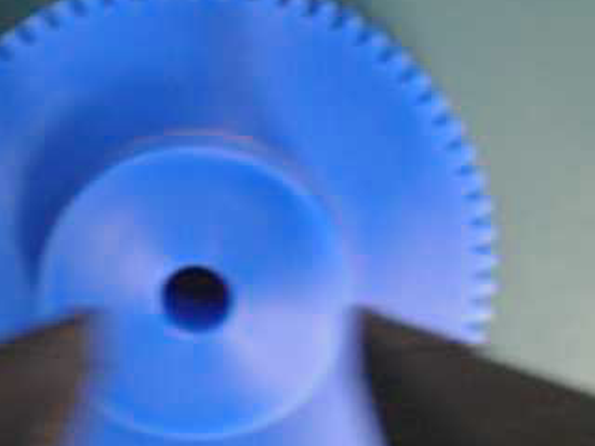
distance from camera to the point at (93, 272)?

approximately 192 mm

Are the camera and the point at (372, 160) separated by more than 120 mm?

yes

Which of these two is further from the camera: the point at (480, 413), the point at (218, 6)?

the point at (218, 6)

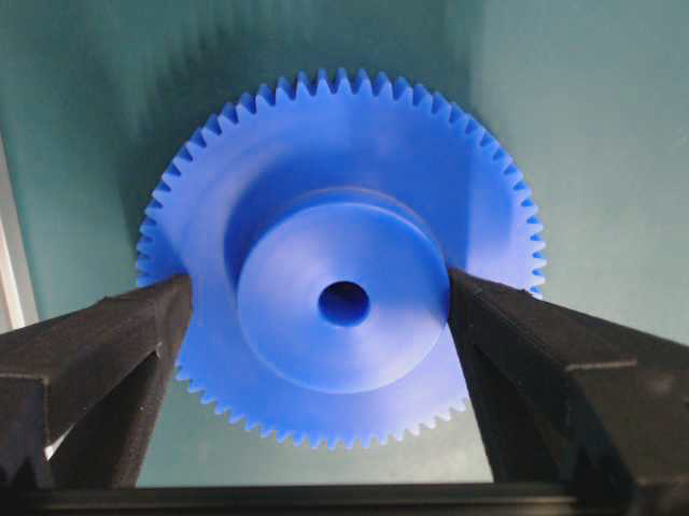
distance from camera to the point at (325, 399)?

approximately 185 mm

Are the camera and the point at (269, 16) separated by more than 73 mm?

yes

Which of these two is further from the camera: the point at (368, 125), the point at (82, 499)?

the point at (368, 125)

